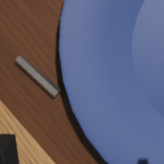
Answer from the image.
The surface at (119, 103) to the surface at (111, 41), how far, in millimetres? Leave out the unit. 46
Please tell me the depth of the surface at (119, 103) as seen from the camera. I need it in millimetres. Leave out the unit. 212
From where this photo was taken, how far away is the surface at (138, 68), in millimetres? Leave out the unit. 217
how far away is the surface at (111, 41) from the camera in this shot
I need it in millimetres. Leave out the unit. 213
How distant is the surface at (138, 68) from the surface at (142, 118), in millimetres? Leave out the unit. 39
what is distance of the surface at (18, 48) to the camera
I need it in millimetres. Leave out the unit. 227
